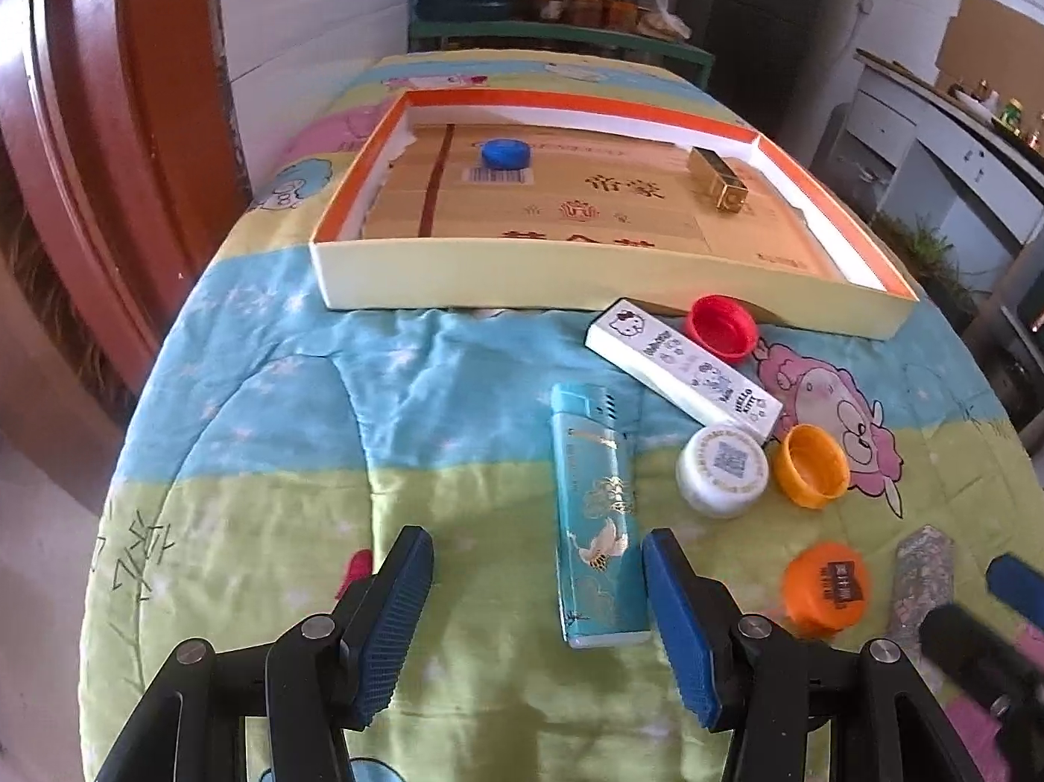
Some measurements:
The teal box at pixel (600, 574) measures 2.2 centimetres across.
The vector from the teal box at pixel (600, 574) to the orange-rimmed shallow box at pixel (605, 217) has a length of 18.7 centimetres.
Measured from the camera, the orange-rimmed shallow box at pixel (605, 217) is 22.8 centimetres away.
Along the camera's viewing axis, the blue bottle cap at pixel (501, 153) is 24.1 centimetres out.
